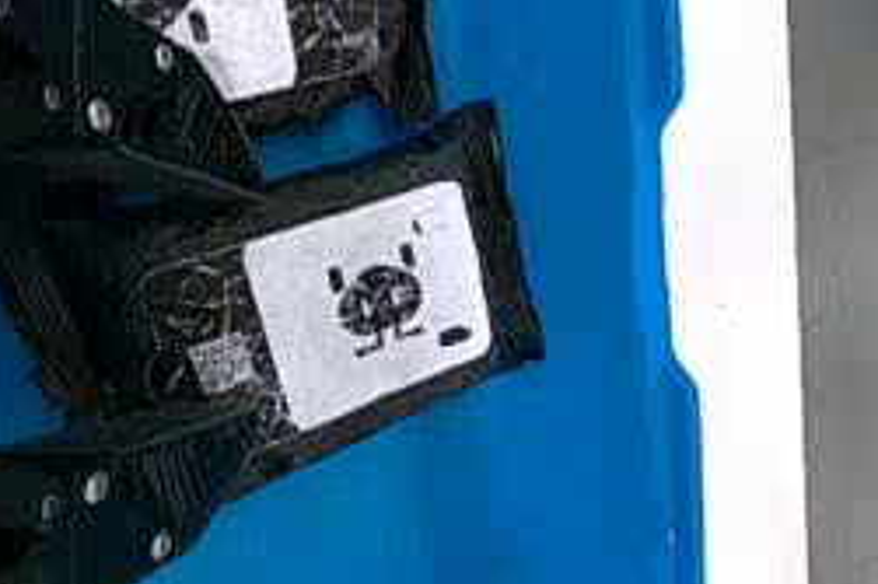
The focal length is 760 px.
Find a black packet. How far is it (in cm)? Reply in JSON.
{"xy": [320, 305], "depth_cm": 19.7}
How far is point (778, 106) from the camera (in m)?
0.374
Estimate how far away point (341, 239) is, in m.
0.199
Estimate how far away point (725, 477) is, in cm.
38.8
